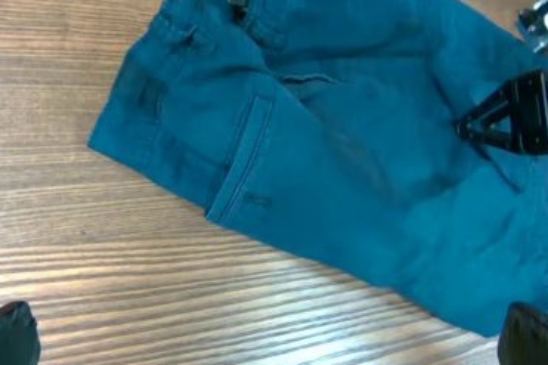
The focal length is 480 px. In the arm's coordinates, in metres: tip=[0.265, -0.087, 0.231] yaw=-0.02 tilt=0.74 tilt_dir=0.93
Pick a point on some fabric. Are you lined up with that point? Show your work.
Fabric: pixel (290, 98)
Where the gripper would land if it went straight down: (92, 246)
Gap right in the image ≈ 0.111 m
Gap up in the image ≈ 0.099 m
Image right, in the arm's axes = (cos(yaw), sin(yaw)) = (cos(-0.02), sin(-0.02)) = (1.000, -0.020)
Image up, in the arm's axes = (-sin(yaw), cos(yaw)) = (0.020, 1.000)
Move = gap right * image right + gap up * image up = 0.111 * (1.000, -0.020) + 0.099 * (0.020, 1.000) = (0.113, 0.097) m
Goal = tip + move = (0.265, -0.087) + (0.113, 0.097) = (0.378, 0.010) m
Distance to move = sqrt(0.113^2 + 0.097^2) = 0.149 m
Lined up (within 0.02 m)? 0.149 >= 0.02, so no
